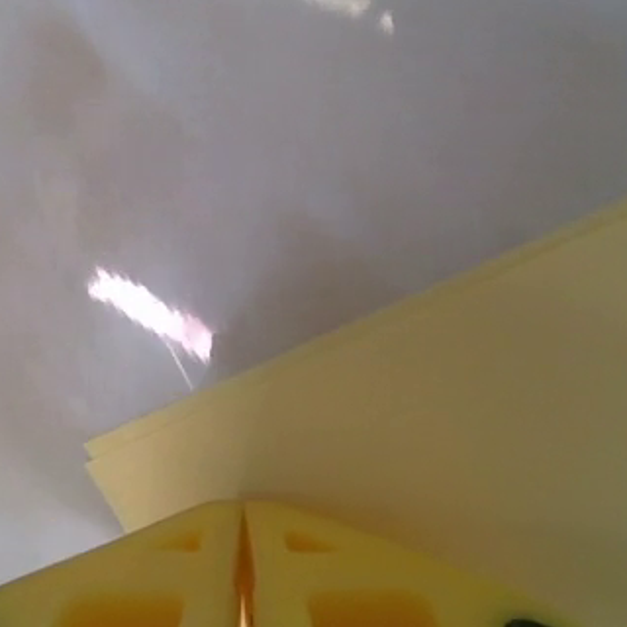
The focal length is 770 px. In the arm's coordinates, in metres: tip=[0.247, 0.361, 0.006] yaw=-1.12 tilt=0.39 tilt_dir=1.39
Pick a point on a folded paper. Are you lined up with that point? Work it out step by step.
Folded paper: pixel (598, 357)
Going straight down, the gripper lands at: (253, 533)
Gap right in the image ≈ 0.036 m
Gap up in the image ≈ 0.028 m
Image right, in the arm's axes = (cos(yaw), sin(yaw)) = (cos(-1.12), sin(-1.12)) = (0.436, -0.900)
Image up, in the arm's axes = (-sin(yaw), cos(yaw)) = (0.900, 0.436)
Move = gap right · image right + gap up · image up = 0.036 · (0.436, -0.900) + 0.028 · (0.900, 0.436) = (0.041, -0.020) m
Goal = tip + move = (0.247, 0.361) + (0.041, -0.020) = (0.288, 0.341) m
Length of the move = √(0.041² + (-0.020)²) = 0.046 m
Lined up (within 0.02 m)? 0.046 ≥ 0.02, so no
